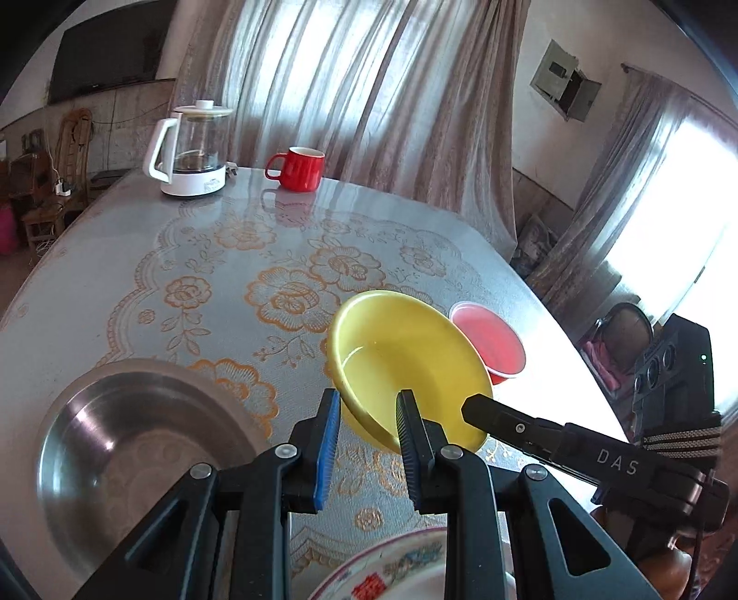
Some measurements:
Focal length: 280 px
Operator: Does the white handle seen at (156,146) fall at a range of less than 25 in from the camera?
Robot: yep
Operator: Estimate the extra distance from the camera to the round table seen at (139,259) compared with pixel (357,450). Measure in inches.
Robot: 2.2
Operator: Find the distance between the red mug seen at (298,169) and pixel (550,255). Measure in inches.
Robot: 90.4
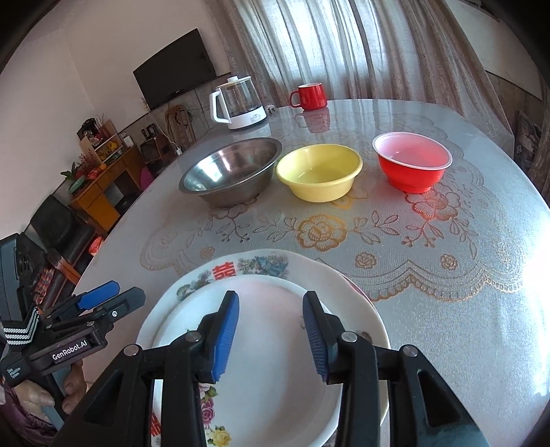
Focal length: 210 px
Operator: Does the larger patterned plate seen at (261,266) fall at a range of less than 4 in from the camera?
Robot: nope
Operator: Find the distance between the larger patterned plate seen at (261,266) and the yellow bowl seen at (320,172). Measure in inches.
Robot: 7.7
